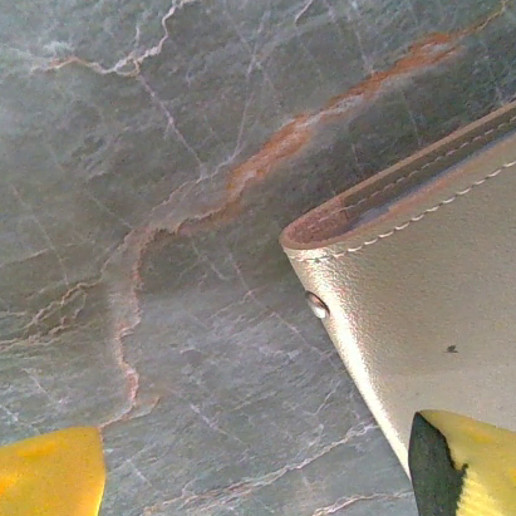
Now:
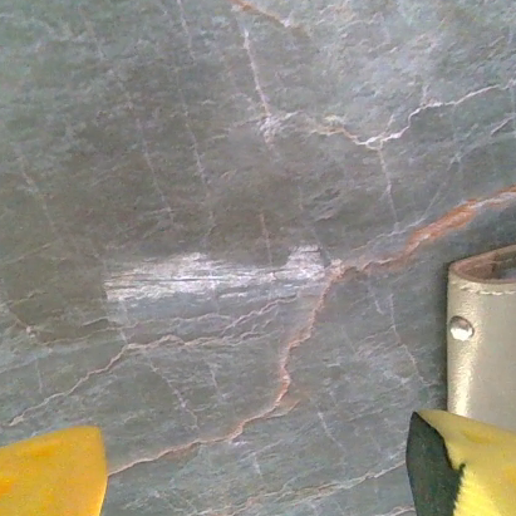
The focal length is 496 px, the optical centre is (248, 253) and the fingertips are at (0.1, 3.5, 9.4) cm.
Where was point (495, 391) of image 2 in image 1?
[398, 365]
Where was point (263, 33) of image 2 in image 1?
out of view
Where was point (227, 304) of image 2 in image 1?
[16, 298]
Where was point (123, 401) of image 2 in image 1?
out of view
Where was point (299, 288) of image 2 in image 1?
[101, 265]
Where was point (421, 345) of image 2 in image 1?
[299, 310]
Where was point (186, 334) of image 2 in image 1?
out of view
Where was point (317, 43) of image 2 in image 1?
out of view
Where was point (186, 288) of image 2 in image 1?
out of view
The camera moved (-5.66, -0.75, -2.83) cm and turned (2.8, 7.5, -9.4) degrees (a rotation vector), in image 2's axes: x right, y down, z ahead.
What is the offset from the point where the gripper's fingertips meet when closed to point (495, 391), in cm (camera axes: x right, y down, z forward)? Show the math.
Same point in image 1: (398, 365)
Lens distortion: small
With the camera's turn undone = (398, 365) rotated by (-2.8, -7.5, 9.4) degrees = (310, 405)
Disparity in x = 310 - 495 = -185 px
Pixels from centre = 310 - 248 = 62 px
Depth = (focal length * move right - pixels from centre * move ahead) / disparity = (496 * (-5.66) - 62 * (-2.83)) / (-185) = (-2807.36 - (-175.46)) / (-185) = -2631.9 / (-185) = 14.2 cm
Right of the camera = (x - centre x) * depth / focal length = (495 - 248) * 14.2 / 496 = 7.1 cm
Down from the camera = (y - centre y) * depth / focal length = (391 - 253) * 14.2 / 496 = 4.0 cm
Offset = (right, down, depth) - fingertips = (7.1, 4.0, 14.2) - (0.1, 3.5, 9.4) = (7.0, 0.5, 4.8) cm
Between the fingers? no
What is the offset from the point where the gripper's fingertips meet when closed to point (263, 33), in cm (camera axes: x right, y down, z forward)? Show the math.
Same point in image 1: out of view, so can't triangulate
Depth: about 9.8 cm
Right of the camera = (x - centre x) * depth / focal length = (263 - 248) * 9.8 / 496 = 0.3 cm
Down from the camera = (y - centre y) * depth / focal length = (33 - 253) * 9.8 / 496 = -4.3 cm
Offset = (right, down, depth) - fingertips = (0.3, -4.3, 9.8) - (0.1, 3.5, 9.4) = (0.2, -7.8, 0.4) cm
Between the fingers? no
